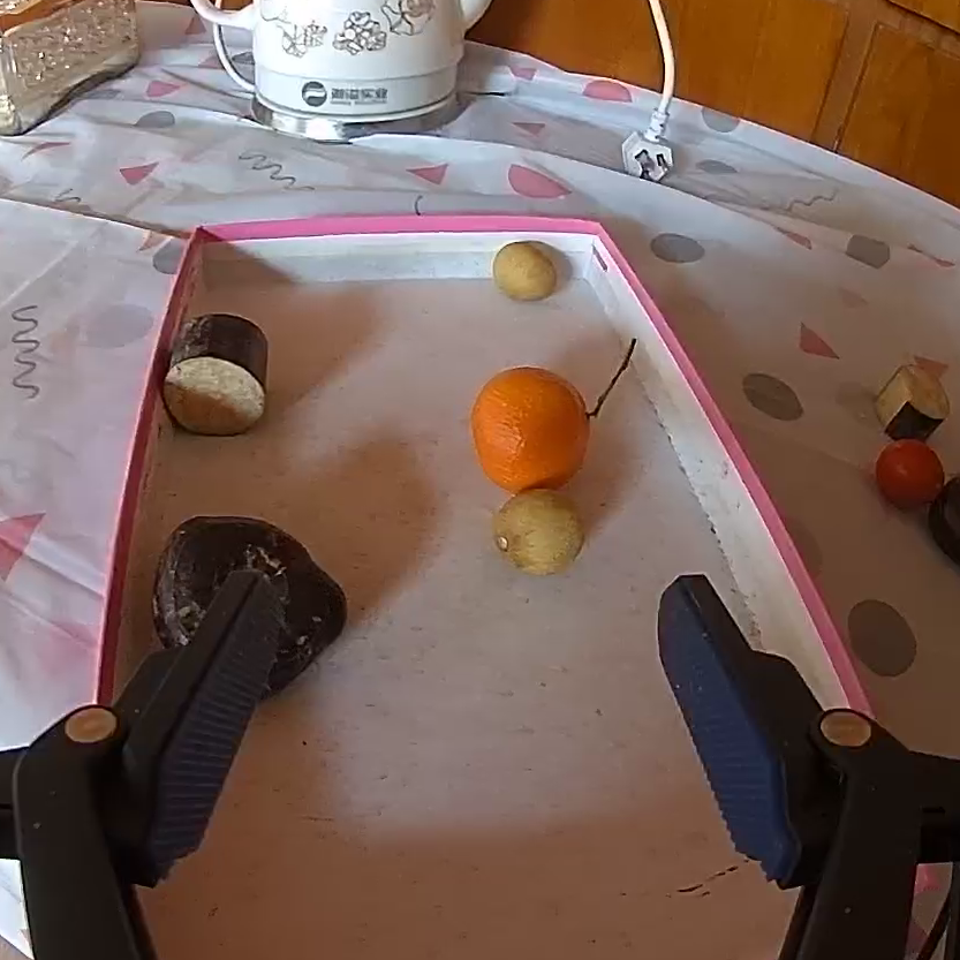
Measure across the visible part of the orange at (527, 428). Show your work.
Real span: about 3.6 cm
Edges: (473, 436), (588, 420)
Apparent span = sqrt((588 - 473)^2 + (436 - 420)^2) = 116 px
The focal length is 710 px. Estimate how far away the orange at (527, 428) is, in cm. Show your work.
Distance from the camera = focal length * real span / apparent span = 710 * 3.6 / 116 = 22.0 cm
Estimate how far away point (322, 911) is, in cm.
12.9
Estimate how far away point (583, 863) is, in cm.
14.3
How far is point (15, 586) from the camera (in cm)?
18.0
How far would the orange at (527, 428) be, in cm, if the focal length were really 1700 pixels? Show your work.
Distance from the camera = focal length * real span / apparent span = 1700 * 3.6 / 116 = 52.8 cm
